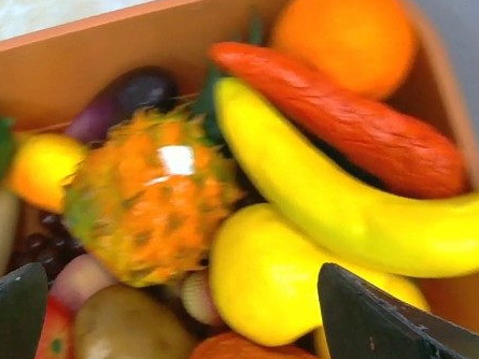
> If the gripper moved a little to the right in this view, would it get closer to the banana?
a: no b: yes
b
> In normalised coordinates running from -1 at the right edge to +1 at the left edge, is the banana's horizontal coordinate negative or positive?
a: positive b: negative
b
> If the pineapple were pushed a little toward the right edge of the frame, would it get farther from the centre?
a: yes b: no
b
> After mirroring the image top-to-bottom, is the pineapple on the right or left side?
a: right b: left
b
